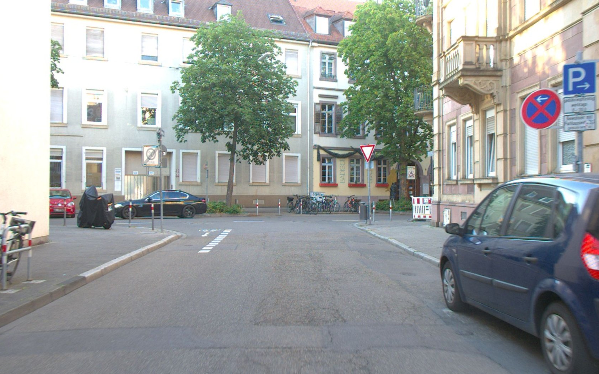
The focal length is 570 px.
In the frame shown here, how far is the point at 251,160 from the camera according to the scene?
120 ft

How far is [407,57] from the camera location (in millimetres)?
35050

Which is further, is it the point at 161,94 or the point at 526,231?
the point at 161,94

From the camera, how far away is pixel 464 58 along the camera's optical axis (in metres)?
15.1

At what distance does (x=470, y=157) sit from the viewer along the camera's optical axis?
18841 mm

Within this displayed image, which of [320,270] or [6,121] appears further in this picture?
[6,121]

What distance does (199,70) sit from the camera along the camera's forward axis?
32.4 meters

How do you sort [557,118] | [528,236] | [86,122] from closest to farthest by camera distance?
[528,236], [557,118], [86,122]

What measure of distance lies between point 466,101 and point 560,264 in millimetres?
12805

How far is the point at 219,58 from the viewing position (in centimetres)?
3405

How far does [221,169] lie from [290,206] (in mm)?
5640

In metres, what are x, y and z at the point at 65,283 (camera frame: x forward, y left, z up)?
(8.89, 3.62, -1.43)

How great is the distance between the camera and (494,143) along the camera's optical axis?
1662cm

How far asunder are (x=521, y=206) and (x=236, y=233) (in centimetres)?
1505

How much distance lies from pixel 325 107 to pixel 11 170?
3376cm

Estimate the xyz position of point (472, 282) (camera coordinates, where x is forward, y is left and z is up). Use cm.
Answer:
(658, -198, -104)

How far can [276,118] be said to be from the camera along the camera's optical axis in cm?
3350

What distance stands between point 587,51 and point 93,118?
130 feet

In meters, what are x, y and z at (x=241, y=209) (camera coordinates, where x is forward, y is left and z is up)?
(34.27, 3.46, -1.26)

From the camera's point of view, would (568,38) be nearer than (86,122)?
Yes

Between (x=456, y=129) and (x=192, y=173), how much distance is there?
2314 cm

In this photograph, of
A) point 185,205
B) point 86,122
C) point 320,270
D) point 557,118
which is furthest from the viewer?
point 86,122

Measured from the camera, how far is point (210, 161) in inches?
1564
